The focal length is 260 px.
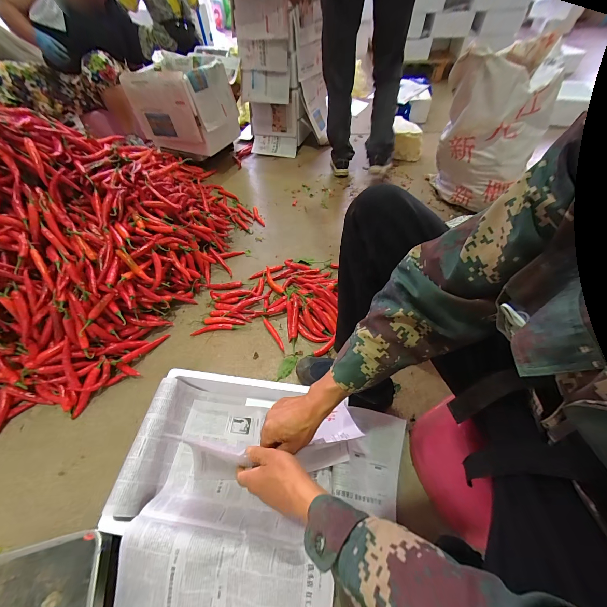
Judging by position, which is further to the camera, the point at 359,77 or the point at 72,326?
the point at 359,77

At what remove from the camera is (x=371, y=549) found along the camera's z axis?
0.251 meters

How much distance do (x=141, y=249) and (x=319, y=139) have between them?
114.9 cm

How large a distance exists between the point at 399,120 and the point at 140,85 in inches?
49.90

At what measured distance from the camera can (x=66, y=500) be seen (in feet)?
1.951

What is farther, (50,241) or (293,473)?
(50,241)

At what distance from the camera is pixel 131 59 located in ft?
4.850

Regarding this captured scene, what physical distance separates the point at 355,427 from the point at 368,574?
0.288 meters

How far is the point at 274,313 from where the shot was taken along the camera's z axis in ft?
2.888

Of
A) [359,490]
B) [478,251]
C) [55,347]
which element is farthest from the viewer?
[55,347]

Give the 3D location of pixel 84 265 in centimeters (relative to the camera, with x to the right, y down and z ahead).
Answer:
(-62.2, -10.9, 75.0)

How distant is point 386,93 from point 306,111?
1.570 ft

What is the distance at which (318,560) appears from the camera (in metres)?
0.268

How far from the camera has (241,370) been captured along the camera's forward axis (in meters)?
0.784

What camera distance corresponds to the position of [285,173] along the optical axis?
138.1cm

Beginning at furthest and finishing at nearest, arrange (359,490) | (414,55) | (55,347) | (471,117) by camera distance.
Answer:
(414,55)
(471,117)
(55,347)
(359,490)

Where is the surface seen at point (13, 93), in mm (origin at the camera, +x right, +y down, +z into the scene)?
(-1352, -979, 1233)

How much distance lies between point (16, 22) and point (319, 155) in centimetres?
144.5

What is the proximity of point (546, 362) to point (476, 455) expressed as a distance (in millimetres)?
190

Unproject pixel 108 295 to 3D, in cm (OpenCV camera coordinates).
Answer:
(-53.9, -2.1, 73.0)

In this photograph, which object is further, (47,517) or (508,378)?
(47,517)

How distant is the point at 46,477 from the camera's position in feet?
2.052

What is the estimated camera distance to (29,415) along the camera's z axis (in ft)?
2.311
